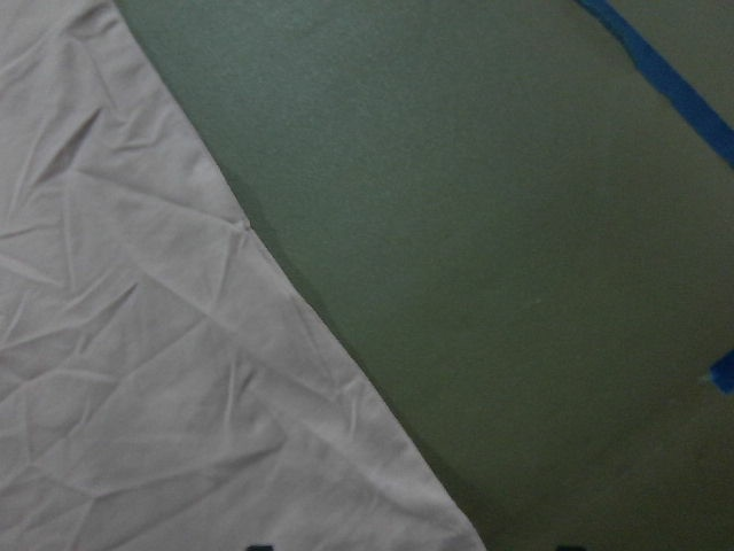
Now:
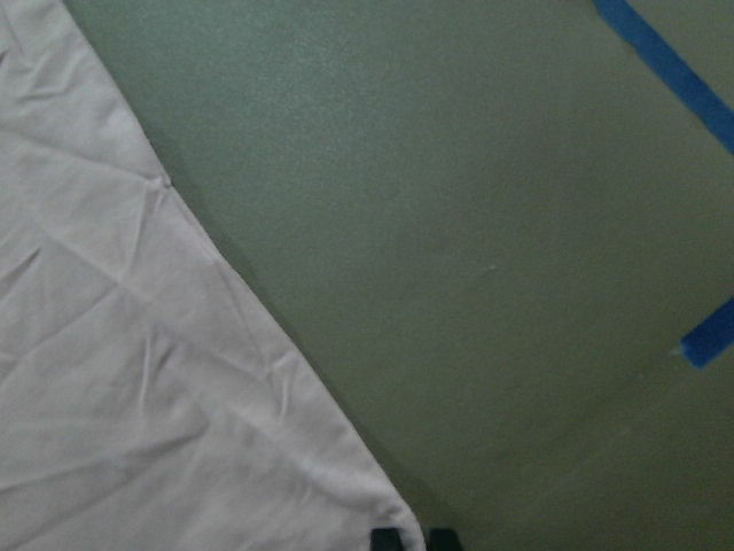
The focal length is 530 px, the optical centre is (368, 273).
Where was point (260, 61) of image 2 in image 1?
[327, 114]
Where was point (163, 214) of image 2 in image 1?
[245, 254]
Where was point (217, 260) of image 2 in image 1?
[293, 295]
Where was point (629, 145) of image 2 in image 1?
[662, 190]
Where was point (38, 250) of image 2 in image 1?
[135, 284]
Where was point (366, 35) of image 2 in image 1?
[421, 89]
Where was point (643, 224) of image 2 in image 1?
[676, 263]
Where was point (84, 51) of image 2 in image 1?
[170, 106]
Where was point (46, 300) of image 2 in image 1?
[143, 328]
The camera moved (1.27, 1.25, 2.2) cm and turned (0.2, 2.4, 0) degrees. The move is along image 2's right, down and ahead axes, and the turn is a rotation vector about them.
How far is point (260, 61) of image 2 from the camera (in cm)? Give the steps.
Match in image 1: (327, 114)
Lens distortion: small
With the camera's turn undone = (327, 114) rotated by (-0.2, -2.4, 0) degrees = (305, 115)
Shift in y = 115 - 61 = 54 px
Pixels from centre = 115 - 273 = -158 px
Depth = (focal length × move down - pixels from centre × move ahead) / shift = (530 × 1.25 - (-158) × 2.2) / 54 = (662.5 - (-347.6)) / 54 = 1010.1 / 54 = 18.7 cm
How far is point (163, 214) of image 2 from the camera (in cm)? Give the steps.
Match in image 1: (245, 254)
Lens distortion: small
With the camera's turn undone = (245, 254) rotated by (-0.2, -2.4, 0) degrees = (221, 256)
Shift in x = 221 - 163 = 58 px
Pixels from centre = 221 - 368 = -147 px
Depth = (focal length × move right - pixels from centre × move ahead) / shift = (530 × 1.27 - (-147) × 2.2) / 58 = (673.1 - (-323.4)) / 58 = 996.5 / 58 = 17.2 cm
